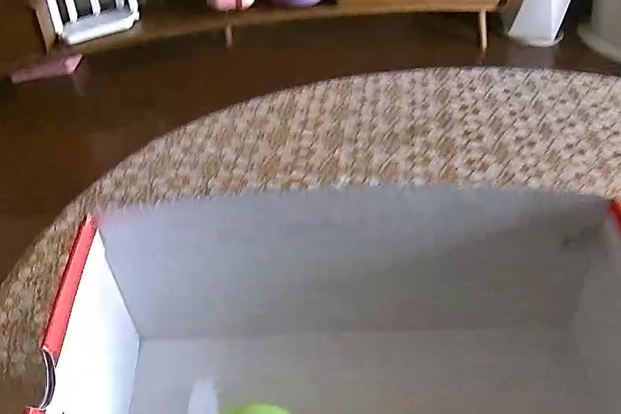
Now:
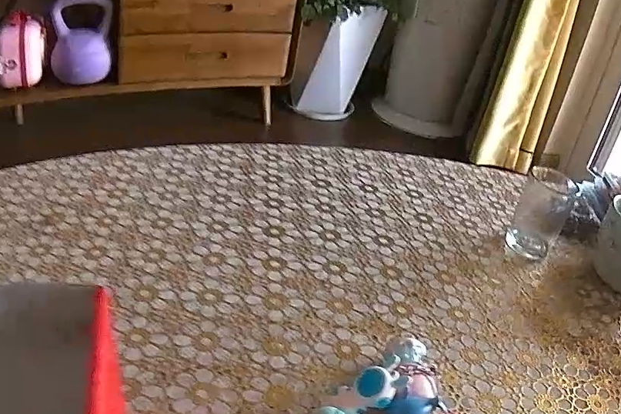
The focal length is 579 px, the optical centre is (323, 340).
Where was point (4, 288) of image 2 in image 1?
[533, 193]
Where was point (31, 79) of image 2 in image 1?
[244, 1]
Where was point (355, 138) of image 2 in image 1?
[564, 65]
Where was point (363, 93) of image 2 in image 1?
[570, 21]
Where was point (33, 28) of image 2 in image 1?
out of view
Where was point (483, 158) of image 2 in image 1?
out of view
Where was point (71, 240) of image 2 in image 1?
[448, 152]
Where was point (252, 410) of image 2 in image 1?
out of view
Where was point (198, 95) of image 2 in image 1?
[409, 17]
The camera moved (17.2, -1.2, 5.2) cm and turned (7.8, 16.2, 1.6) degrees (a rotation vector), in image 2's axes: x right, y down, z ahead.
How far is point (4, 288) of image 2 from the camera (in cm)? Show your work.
In image 1: (533, 193)
Lens distortion: too large to triangulate
Estimated depth: about 24.0 cm
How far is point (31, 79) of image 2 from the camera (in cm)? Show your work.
In image 1: (244, 1)
Lens distortion: too large to triangulate
Estimated depth: about 131.4 cm
